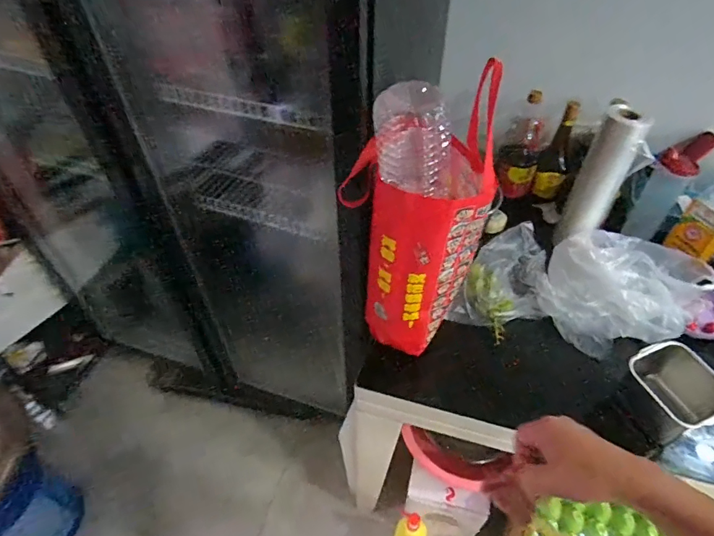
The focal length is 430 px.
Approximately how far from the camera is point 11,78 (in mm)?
1133

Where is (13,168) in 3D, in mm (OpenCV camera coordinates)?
(-878, -258, 1205)

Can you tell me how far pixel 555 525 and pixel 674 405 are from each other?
34.1 cm

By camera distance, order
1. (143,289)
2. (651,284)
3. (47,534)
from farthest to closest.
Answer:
1. (143,289)
2. (47,534)
3. (651,284)

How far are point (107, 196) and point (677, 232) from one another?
1550mm

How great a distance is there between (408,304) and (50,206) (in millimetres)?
1111

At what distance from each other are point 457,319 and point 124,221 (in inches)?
42.08

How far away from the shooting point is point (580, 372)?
2.712 feet

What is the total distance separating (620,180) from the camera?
2.869 feet

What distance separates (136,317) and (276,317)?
0.491m

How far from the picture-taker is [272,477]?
1502 mm

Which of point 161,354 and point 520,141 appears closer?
point 520,141

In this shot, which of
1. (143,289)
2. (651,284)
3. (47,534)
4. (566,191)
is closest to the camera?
(651,284)

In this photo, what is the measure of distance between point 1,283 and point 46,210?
0.231 metres

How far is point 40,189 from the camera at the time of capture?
1.257 meters

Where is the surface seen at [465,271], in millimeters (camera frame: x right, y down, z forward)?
(193, 6, 736)

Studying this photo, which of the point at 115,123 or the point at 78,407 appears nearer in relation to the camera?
the point at 115,123

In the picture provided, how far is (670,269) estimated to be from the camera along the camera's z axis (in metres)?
0.876

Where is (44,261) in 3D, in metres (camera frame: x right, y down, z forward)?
(-0.893, -0.019, 1.339)

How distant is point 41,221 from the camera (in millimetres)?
1291

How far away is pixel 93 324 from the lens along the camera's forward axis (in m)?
1.532

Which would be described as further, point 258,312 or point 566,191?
point 258,312

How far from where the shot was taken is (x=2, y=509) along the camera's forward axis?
1130 mm
